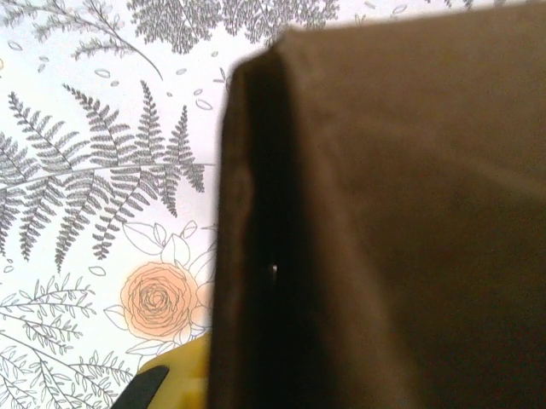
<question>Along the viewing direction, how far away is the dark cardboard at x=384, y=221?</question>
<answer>approximately 178mm</answer>
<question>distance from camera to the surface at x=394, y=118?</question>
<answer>approximately 182mm</answer>
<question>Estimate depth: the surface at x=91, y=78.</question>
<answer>approximately 185mm</answer>
